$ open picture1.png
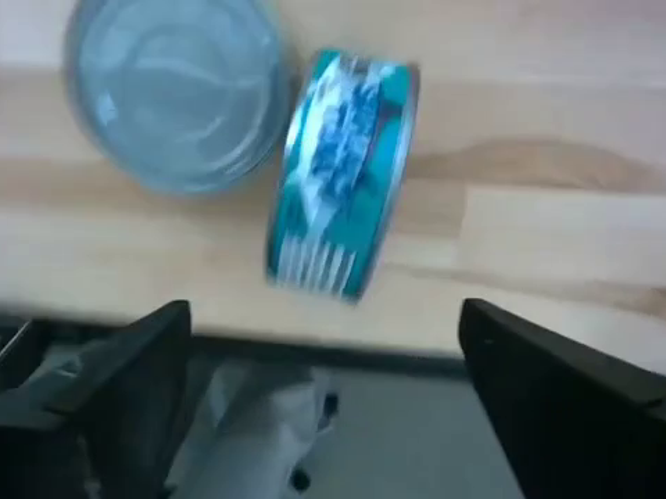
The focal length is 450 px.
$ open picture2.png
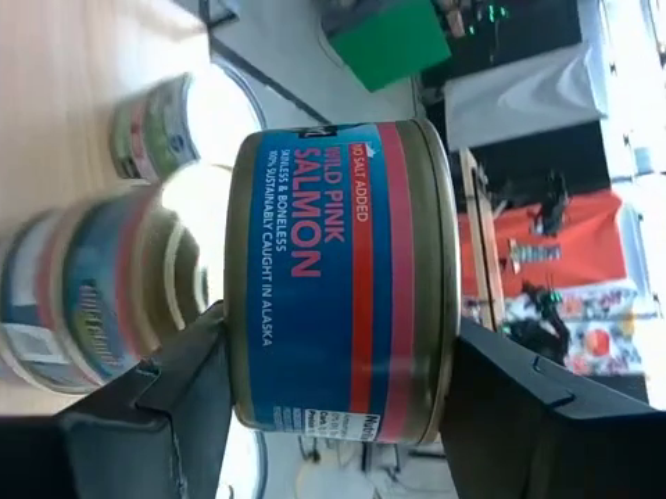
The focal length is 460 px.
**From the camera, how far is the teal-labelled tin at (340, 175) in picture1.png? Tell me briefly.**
Around 12.1 centimeters.

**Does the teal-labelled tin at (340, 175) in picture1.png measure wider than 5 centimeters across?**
no

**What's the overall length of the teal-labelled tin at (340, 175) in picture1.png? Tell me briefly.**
That's around 6.9 centimeters.

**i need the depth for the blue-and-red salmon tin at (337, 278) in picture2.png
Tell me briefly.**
I'd estimate 8.6 centimeters.

